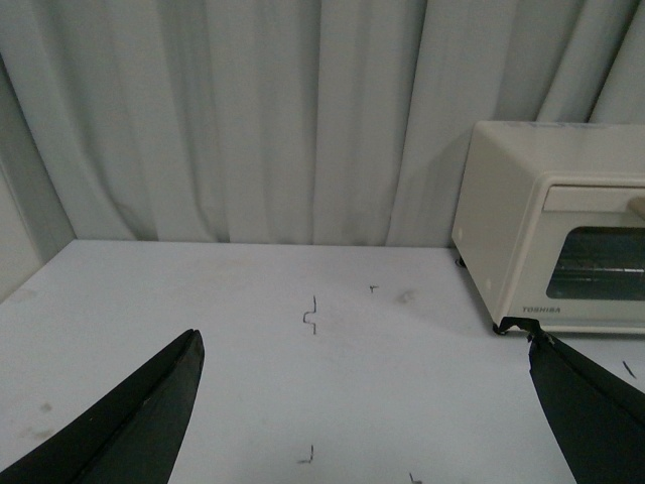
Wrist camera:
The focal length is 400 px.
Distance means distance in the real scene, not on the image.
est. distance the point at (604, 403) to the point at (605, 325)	432 mm
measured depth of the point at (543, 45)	466 mm
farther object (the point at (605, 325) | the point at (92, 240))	the point at (92, 240)
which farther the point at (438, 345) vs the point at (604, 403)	the point at (438, 345)
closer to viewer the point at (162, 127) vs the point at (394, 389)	the point at (394, 389)
